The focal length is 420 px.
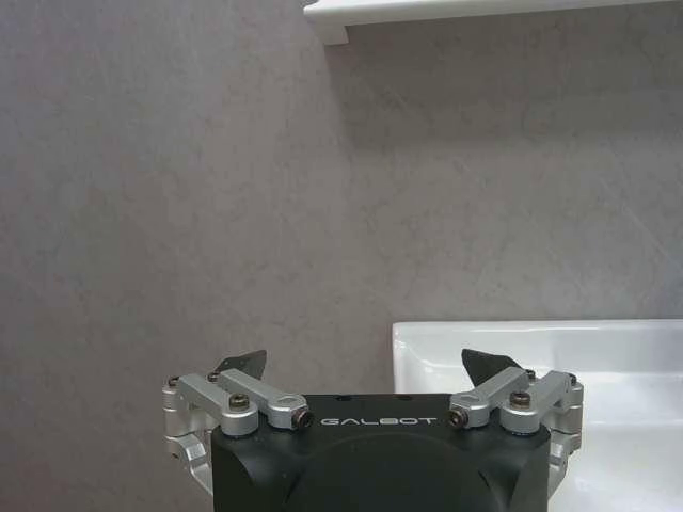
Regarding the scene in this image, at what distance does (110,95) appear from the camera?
54.4 cm

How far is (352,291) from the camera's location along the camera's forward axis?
0.593m

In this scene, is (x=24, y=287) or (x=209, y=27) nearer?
(x=209, y=27)

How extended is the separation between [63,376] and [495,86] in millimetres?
777

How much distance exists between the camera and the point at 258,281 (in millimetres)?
602

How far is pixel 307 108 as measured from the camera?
52.4 cm

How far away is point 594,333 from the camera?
0.553 meters

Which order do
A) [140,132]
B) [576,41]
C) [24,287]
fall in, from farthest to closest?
[24,287]
[140,132]
[576,41]

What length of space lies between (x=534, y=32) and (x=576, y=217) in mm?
227

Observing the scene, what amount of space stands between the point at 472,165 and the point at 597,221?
176 millimetres

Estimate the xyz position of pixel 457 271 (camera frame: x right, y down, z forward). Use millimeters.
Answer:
(155, 15, 569)

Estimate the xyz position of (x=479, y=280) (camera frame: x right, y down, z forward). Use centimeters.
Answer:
(18.5, 2.6, 57.0)

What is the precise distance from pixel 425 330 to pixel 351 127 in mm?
286

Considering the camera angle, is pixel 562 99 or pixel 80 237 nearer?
pixel 562 99

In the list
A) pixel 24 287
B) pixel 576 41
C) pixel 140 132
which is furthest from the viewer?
pixel 24 287

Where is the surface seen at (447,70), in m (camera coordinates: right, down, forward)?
(0.124, -0.225, 0.495)

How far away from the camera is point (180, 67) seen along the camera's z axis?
0.525 metres

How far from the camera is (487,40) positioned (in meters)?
0.481

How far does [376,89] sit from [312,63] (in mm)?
84

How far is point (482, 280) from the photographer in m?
0.570

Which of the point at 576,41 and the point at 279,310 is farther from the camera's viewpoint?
the point at 279,310

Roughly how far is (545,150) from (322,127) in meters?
0.277

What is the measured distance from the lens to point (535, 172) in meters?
0.521
